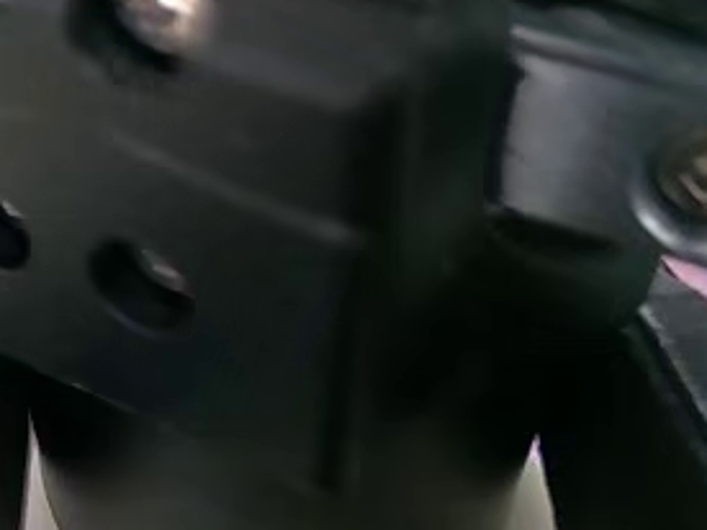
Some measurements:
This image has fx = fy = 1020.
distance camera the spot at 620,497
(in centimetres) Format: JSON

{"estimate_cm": 7.6}

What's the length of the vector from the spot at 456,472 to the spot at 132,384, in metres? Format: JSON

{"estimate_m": 0.025}

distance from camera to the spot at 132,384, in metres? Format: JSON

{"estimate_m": 0.061}

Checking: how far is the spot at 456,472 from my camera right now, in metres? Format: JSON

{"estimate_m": 0.074}

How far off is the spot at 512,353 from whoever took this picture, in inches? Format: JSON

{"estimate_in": 2.6}

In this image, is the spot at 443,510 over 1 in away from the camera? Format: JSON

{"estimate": true}

